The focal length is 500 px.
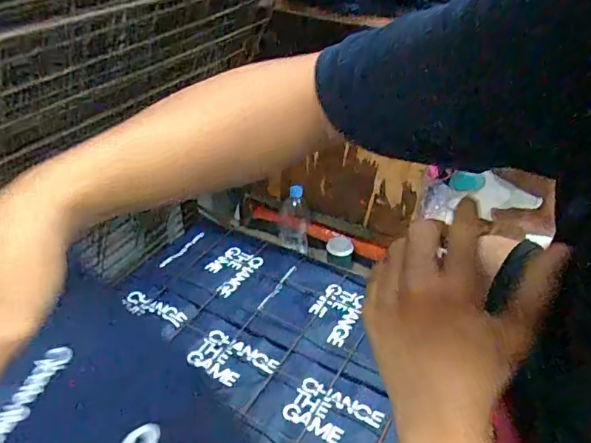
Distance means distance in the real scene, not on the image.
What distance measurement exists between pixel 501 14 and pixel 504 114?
3.34 inches

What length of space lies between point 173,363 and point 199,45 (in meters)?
0.54

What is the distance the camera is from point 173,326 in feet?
3.15

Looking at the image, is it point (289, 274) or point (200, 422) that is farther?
point (289, 274)

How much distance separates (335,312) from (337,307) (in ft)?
0.05

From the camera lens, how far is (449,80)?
1.341ft

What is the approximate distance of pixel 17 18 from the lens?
469 mm

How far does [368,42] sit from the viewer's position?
1.196 feet

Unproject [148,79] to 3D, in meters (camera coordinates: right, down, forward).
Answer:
(-0.228, -0.220, 0.772)

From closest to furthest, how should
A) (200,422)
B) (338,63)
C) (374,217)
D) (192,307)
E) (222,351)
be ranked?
1. (338,63)
2. (200,422)
3. (222,351)
4. (192,307)
5. (374,217)

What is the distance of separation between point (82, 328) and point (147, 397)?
19.6 cm

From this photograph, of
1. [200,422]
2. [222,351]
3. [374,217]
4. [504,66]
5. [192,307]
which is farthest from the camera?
[374,217]

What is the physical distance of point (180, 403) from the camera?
82.1 centimetres

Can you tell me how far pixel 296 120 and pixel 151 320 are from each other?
710 millimetres

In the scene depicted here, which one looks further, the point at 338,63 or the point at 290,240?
the point at 290,240

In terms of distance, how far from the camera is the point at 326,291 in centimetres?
104.9

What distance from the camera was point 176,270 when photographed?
1.07 metres

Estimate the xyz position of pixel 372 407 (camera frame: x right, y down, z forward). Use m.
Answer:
(0.130, 0.313, 0.842)

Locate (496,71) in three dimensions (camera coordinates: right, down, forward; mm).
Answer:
(166, -124, 413)

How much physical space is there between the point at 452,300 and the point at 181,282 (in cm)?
85.3

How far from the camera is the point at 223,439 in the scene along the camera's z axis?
0.78 metres

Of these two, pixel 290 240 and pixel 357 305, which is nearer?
pixel 357 305

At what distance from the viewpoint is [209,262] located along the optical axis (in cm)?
110.7
